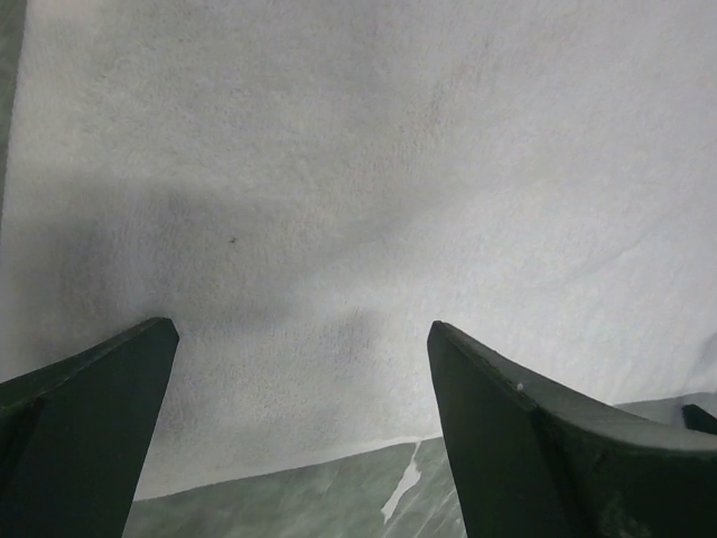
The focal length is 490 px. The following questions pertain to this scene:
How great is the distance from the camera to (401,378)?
0.225 m

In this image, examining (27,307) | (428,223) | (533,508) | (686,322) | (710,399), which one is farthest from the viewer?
(710,399)

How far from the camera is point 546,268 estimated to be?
26.0 cm

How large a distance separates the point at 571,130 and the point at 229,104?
0.546 ft

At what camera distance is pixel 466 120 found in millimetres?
191

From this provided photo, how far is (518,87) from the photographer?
0.201m

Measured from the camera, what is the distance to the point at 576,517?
2.70 inches

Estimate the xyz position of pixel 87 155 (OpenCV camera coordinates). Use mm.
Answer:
(-70, -30, 119)

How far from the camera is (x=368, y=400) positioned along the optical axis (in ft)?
0.710

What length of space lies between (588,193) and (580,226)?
1.8cm

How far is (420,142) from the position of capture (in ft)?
0.597

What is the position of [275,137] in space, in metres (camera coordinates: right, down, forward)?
(-0.026, -0.041, 0.148)

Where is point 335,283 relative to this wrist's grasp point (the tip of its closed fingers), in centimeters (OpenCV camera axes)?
(1.0, -1.3, 3.4)

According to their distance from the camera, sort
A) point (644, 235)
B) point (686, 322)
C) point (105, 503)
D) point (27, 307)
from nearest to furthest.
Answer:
1. point (105, 503)
2. point (27, 307)
3. point (644, 235)
4. point (686, 322)

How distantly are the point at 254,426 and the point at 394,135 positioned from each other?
0.121 metres

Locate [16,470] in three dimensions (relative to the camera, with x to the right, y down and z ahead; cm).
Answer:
(-5.3, 3.1, 7.0)

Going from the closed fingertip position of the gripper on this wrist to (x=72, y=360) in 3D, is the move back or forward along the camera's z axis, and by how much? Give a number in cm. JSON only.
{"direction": "back", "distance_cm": 4.8}

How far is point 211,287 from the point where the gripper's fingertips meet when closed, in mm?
32

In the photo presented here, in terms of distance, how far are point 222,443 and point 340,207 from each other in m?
0.098

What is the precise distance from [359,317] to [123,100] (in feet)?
0.379

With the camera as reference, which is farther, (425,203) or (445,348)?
(425,203)

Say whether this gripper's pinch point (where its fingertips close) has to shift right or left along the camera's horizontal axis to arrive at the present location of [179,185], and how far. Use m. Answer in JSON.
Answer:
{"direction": "left", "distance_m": 0.033}

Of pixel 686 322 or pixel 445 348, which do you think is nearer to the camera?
pixel 445 348

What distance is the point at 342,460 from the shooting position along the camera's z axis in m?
0.221

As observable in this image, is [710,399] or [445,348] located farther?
[710,399]

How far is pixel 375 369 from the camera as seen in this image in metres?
0.212

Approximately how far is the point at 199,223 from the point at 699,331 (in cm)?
44.4
